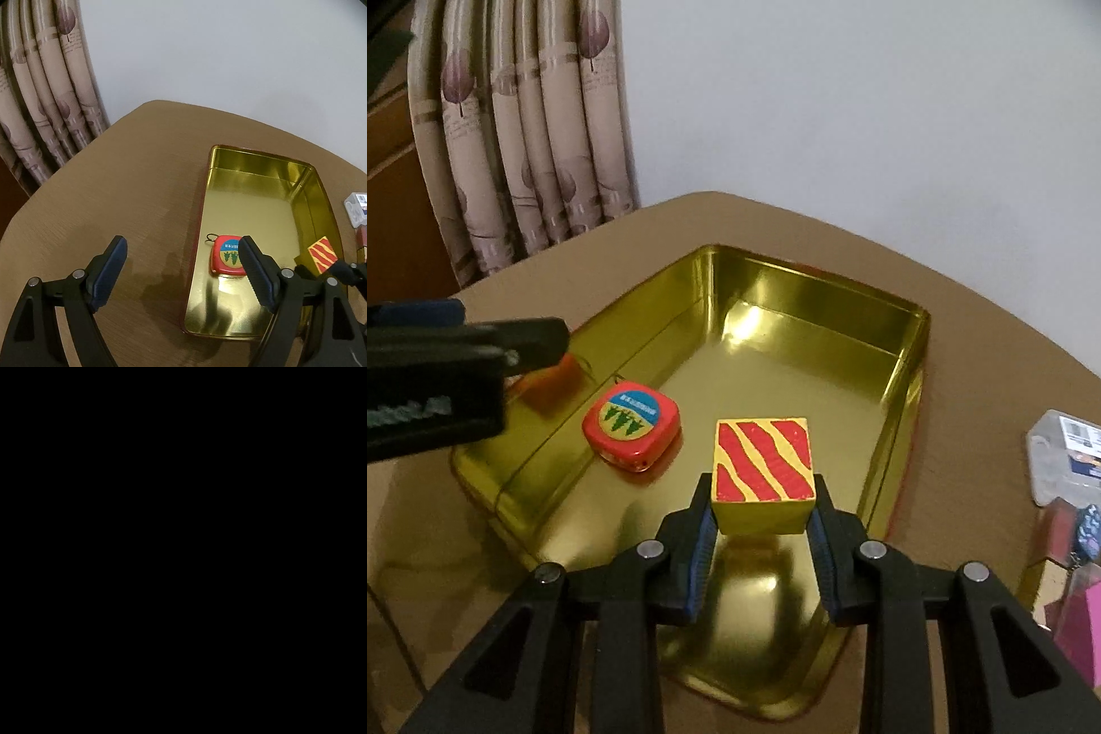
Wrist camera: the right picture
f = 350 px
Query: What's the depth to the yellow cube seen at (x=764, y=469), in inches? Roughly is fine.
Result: 4 in.
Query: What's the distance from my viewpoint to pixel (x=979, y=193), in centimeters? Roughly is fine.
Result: 25 cm.
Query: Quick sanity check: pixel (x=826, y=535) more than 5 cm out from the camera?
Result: Yes.
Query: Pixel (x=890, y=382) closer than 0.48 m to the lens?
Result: Yes.
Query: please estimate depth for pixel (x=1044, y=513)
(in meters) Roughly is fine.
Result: 0.14 m.
